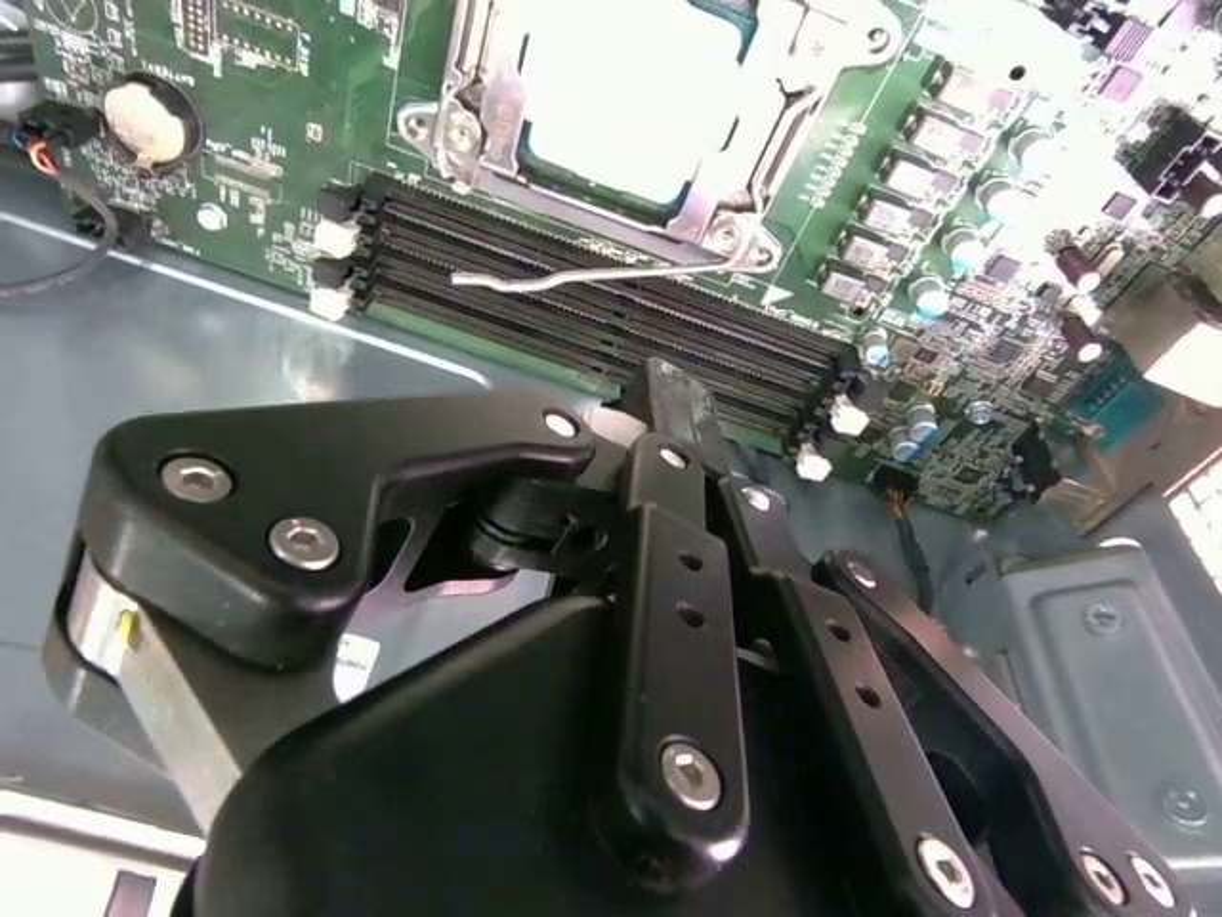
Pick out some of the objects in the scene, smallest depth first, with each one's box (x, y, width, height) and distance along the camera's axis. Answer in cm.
1. green motherboard: [29, 0, 1189, 516]; 17.6 cm
2. gray metal box: [945, 546, 277, 340]; 18.0 cm
3. black cable: [0, 170, 120, 130]; 19.8 cm
4. black cable: [882, 489, 54, 124]; 23.0 cm

